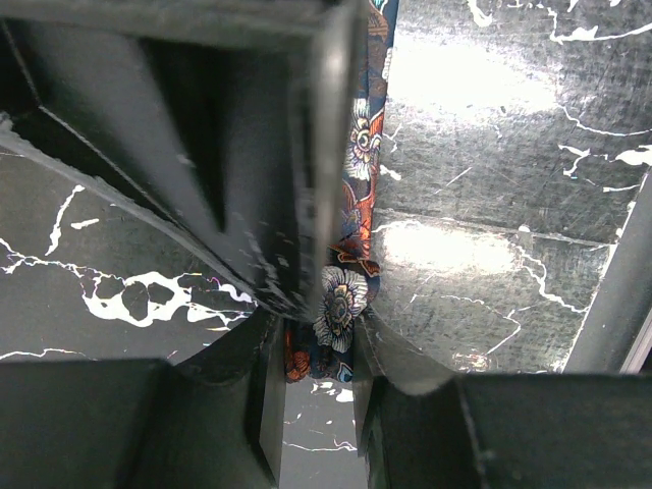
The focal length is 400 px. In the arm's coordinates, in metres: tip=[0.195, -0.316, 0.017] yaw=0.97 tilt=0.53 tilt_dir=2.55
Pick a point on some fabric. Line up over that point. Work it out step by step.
Fabric: pixel (318, 346)
Where the gripper would land: (322, 299)
Offset right in the image ≈ -0.001 m
Offset up in the image ≈ -0.001 m
Image right, in the arm's axes = (cos(yaw), sin(yaw)) = (cos(0.97), sin(0.97)) = (0.565, 0.825)
Image up, in the arm's axes = (-sin(yaw), cos(yaw)) = (-0.825, 0.565)
Move = offset right * image right + offset up * image up = -0.001 * (0.565, 0.825) + (-0.001) * (-0.825, 0.565) = (0.000, -0.001) m
Target = tip + move = (0.195, -0.316) + (0.000, -0.001) = (0.195, -0.317) m
Length of the move = sqrt(0.000^2 + (-0.001)^2) = 0.001 m
Already lined up (within 0.02 m)? 0.001 < 0.02, so yes
